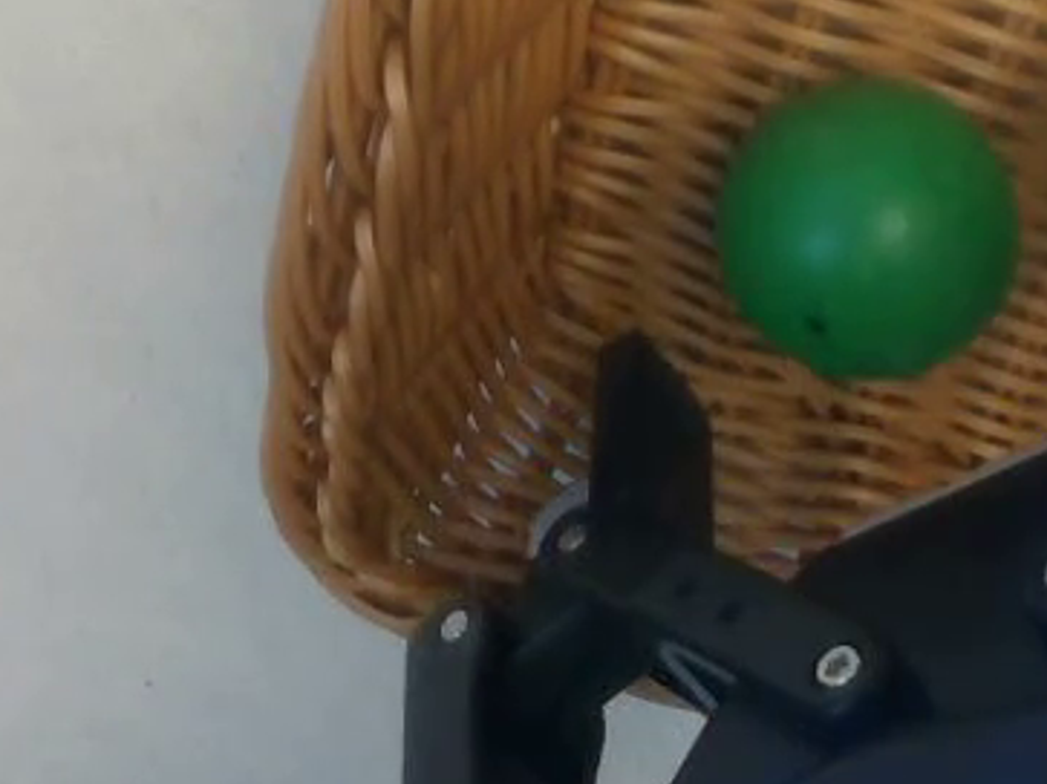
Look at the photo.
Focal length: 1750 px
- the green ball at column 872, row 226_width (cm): 4.5
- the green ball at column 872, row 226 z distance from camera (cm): 24.8
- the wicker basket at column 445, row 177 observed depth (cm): 24.3
